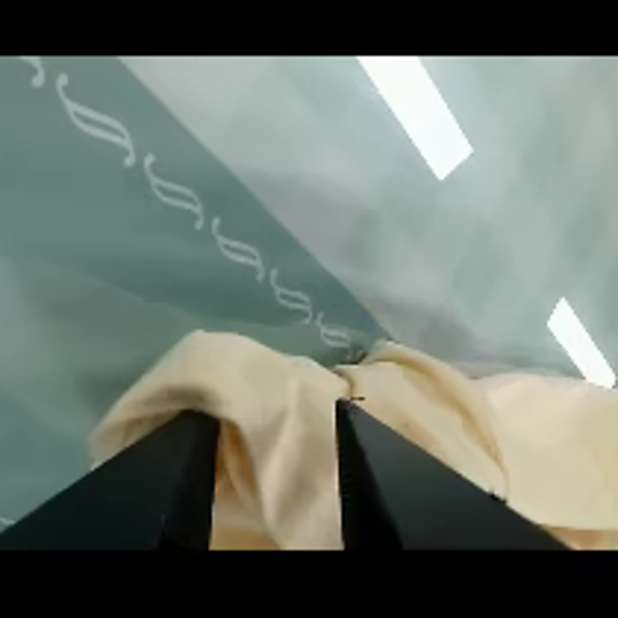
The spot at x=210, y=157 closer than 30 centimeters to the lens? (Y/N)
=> Y.
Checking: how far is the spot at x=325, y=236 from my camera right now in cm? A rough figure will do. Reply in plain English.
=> From the lens, the spot at x=325, y=236 is about 28 centimeters away.
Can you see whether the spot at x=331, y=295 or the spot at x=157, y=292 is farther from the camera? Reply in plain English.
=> Of the spot at x=331, y=295 and the spot at x=157, y=292, the more distant from the viewpoint is the spot at x=331, y=295.
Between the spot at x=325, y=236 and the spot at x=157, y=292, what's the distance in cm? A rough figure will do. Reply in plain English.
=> From the spot at x=325, y=236 to the spot at x=157, y=292 it is 8 centimeters.
